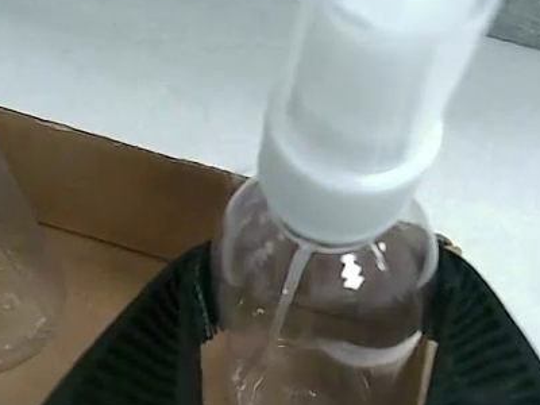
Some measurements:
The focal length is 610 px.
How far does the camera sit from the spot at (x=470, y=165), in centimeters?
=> Its depth is about 23.6 centimeters.
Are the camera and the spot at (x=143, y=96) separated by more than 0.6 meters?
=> No
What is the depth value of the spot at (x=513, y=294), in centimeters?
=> Roughly 20.7 centimeters.
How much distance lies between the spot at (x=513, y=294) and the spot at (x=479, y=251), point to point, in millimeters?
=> I get 19 millimeters.
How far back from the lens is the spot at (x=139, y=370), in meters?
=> It's about 0.101 meters away.
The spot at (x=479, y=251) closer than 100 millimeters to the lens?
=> No
